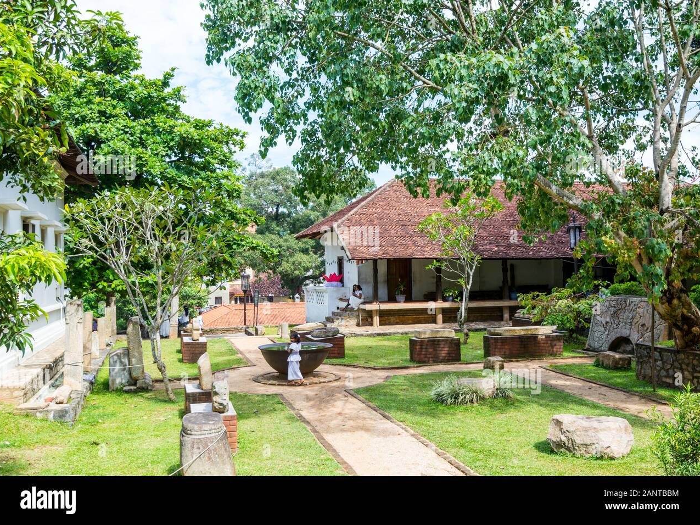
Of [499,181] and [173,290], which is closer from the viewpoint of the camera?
[173,290]

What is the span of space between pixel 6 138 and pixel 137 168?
11214 millimetres

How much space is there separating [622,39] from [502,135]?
9.33ft

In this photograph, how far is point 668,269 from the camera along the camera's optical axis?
10878 millimetres

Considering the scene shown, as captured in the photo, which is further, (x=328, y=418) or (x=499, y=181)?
(x=499, y=181)

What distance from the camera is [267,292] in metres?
39.4

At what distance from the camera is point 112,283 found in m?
14.0

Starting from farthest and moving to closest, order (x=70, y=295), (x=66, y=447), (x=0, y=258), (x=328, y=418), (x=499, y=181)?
1. (x=499, y=181)
2. (x=70, y=295)
3. (x=328, y=418)
4. (x=66, y=447)
5. (x=0, y=258)

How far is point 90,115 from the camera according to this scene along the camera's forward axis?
52.6ft

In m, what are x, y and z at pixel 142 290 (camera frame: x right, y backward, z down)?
(-5.53, -15.47, 0.74)

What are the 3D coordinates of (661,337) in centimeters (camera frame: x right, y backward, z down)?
(791, -1474, 190)

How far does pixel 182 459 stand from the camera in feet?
21.7

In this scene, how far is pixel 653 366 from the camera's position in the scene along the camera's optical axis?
11.2m

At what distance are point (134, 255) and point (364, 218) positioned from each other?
13.2 metres

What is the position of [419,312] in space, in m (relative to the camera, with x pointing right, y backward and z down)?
(2.93, -24.39, 2.09)

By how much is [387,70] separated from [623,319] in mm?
9656

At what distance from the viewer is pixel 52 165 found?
688 cm

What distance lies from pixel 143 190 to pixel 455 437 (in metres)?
7.27

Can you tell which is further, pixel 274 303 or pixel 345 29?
pixel 274 303

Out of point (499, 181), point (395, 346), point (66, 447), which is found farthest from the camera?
point (499, 181)

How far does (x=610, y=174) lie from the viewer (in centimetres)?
1092
